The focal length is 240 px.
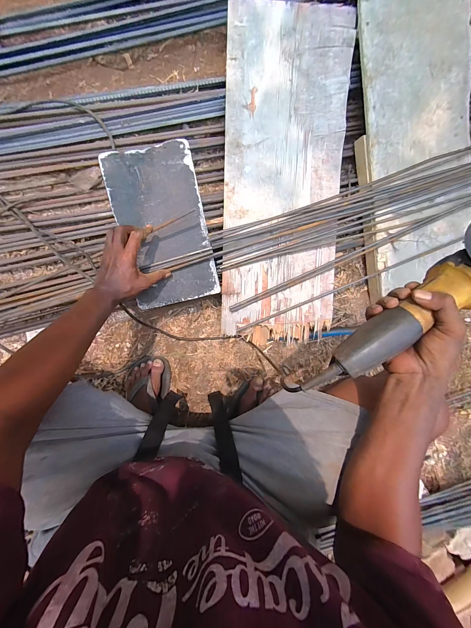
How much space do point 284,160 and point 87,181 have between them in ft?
1.607

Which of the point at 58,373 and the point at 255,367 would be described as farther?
the point at 255,367

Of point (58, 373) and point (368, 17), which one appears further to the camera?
point (368, 17)

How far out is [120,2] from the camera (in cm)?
57.7

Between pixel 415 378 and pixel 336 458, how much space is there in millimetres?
177

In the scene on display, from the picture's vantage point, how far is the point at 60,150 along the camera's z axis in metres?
0.579

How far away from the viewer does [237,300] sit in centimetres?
62.4

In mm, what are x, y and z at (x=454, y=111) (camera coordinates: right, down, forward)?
(570, -529, 622)

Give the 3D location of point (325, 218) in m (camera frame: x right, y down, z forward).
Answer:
(0.230, -0.246, 0.612)

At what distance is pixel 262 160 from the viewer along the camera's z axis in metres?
0.594

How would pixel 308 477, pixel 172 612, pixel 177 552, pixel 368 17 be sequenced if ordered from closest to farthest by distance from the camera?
1. pixel 172 612
2. pixel 177 552
3. pixel 308 477
4. pixel 368 17

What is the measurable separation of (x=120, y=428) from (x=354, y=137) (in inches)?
34.03

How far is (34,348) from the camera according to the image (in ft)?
0.967

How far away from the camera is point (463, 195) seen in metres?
0.654

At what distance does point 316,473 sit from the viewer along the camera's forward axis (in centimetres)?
39.2

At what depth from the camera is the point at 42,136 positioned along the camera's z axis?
563 mm

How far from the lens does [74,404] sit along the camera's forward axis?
376 millimetres

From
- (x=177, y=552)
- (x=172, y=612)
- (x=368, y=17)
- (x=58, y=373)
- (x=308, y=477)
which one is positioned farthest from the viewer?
(x=368, y=17)

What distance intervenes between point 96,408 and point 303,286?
20.75 inches

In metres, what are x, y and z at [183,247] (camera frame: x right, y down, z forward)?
(-0.121, -0.156, 0.560)

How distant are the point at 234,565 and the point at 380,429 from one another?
24.1 centimetres

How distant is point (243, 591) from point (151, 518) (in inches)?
4.36

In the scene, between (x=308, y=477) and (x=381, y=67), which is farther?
(x=381, y=67)
